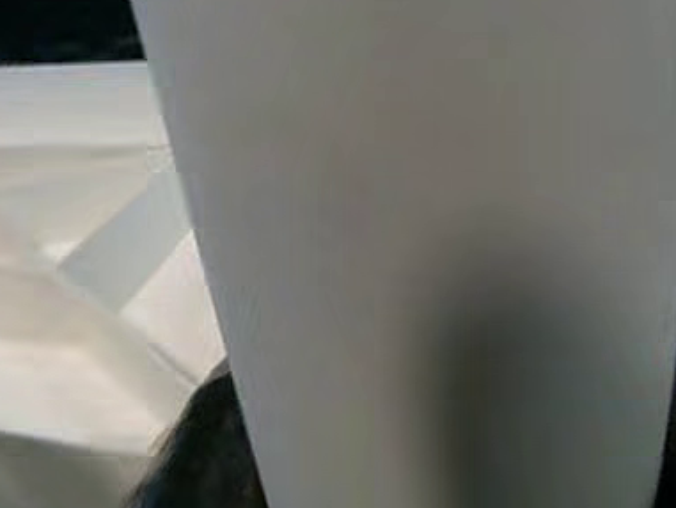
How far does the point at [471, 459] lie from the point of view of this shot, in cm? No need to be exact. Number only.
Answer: 5
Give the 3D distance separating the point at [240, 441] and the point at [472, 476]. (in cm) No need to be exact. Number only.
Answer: 2
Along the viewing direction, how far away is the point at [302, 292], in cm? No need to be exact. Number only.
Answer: 5
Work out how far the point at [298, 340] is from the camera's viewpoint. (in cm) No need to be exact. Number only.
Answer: 5
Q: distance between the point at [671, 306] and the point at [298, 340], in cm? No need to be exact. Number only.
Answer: 3
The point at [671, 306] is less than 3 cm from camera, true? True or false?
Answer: False.
